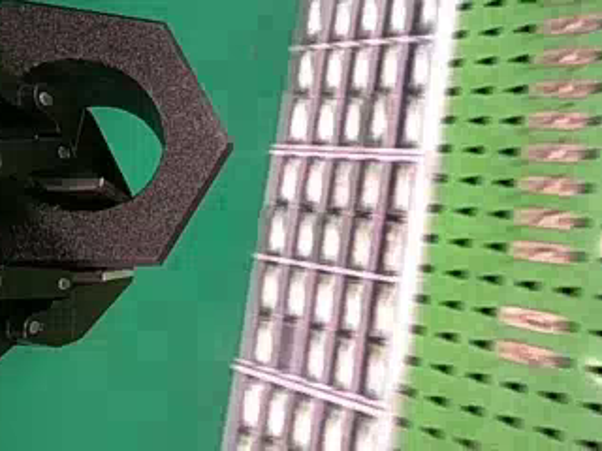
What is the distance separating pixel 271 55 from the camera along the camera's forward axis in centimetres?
59.2

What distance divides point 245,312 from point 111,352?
23.3cm

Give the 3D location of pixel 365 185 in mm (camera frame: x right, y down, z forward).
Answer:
(88, -55, 552)

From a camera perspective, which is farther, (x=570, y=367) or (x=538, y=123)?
(x=538, y=123)

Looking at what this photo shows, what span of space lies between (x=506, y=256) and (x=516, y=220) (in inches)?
2.19

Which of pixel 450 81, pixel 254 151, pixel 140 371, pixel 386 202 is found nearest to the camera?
pixel 140 371

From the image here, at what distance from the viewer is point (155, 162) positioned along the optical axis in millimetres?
421

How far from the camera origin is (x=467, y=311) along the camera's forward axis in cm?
62.4

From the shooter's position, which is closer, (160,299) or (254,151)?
(160,299)

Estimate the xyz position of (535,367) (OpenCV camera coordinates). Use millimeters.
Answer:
(335, 203, 577)

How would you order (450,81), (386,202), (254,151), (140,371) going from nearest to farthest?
(140,371) → (386,202) → (254,151) → (450,81)

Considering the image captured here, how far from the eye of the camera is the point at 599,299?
556mm

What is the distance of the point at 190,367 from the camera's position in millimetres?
515

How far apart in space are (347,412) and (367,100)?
0.423 m

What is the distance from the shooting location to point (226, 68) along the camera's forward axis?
19.83 inches

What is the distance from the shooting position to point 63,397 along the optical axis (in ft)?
1.192

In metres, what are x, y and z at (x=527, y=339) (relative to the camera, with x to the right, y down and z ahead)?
(0.329, 0.165, 0.586)

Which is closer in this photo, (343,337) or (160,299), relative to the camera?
(160,299)

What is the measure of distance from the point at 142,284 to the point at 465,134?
0.535 m

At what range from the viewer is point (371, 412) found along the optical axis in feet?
1.697

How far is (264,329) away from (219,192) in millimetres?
213

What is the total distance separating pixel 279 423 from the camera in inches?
22.18

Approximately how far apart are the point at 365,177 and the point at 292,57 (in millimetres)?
235
